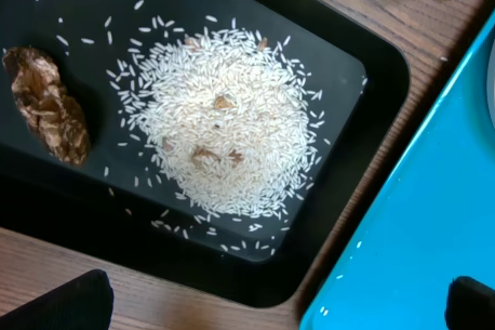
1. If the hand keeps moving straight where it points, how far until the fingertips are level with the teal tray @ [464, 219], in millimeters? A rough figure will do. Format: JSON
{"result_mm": 166}
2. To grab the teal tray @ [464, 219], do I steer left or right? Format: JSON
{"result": "right"}
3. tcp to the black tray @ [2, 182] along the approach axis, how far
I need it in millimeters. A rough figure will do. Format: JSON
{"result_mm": 119}
